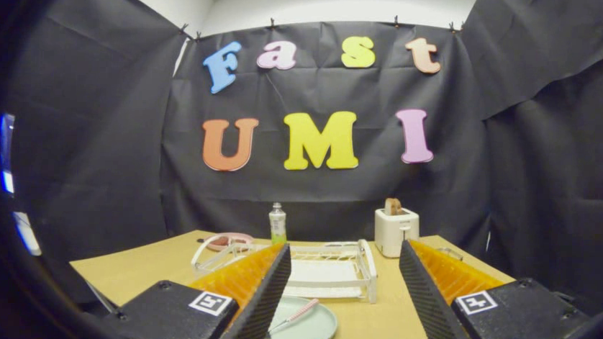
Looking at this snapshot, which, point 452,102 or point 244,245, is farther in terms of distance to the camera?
point 452,102

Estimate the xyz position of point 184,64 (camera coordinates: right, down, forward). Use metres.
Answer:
(-0.774, -0.709, 1.166)

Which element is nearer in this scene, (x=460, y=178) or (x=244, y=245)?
(x=244, y=245)

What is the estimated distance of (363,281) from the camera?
400 mm

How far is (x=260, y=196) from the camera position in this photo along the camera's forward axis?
1.081m

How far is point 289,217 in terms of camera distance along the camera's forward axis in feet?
3.465

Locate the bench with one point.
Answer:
[378,327]

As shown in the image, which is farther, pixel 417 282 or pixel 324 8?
pixel 324 8

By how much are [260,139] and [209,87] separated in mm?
490

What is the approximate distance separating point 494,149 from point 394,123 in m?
0.557

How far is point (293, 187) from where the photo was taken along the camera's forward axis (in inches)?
42.09

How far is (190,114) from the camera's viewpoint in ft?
3.745

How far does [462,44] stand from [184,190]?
1.857 meters

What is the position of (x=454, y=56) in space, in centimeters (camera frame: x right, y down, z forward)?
(85.7, -75.8, 97.2)

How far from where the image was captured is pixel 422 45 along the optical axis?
1.021 meters

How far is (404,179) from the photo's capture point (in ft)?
3.309

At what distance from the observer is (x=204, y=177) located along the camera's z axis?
3.647 feet

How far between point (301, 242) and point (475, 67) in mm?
1395
